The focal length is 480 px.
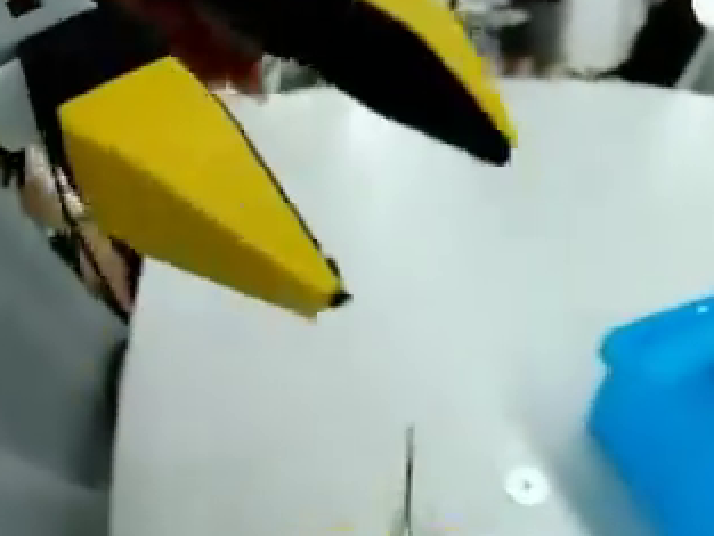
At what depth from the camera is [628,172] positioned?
0.435m

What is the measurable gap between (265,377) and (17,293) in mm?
154

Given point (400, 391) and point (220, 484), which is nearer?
point (220, 484)

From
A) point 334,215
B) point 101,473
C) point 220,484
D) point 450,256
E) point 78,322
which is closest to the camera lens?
point 220,484

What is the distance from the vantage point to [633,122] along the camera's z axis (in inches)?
22.75

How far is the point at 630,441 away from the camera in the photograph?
0.537ft

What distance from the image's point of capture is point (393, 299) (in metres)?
0.287

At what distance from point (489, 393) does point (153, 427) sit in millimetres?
168

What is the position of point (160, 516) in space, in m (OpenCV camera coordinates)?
(-0.088, 0.105, 0.178)

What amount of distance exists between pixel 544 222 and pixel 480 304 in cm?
11.8

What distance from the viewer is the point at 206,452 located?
20.5cm

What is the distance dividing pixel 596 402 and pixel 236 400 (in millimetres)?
171

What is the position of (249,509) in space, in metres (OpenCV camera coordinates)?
(-0.047, 0.100, 0.181)

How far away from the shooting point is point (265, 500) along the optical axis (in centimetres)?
18.4

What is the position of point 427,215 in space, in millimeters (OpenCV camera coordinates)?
(54, -41, 368)

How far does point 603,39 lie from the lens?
10.969ft

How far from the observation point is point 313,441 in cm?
20.8

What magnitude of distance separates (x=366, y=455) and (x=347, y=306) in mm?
103

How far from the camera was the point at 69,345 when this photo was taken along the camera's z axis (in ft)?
0.829

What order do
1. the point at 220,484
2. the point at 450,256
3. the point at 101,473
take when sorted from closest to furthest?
the point at 220,484
the point at 101,473
the point at 450,256

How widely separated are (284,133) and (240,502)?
0.443 m

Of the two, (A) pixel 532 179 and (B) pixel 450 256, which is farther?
(A) pixel 532 179

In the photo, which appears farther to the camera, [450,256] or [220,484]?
[450,256]
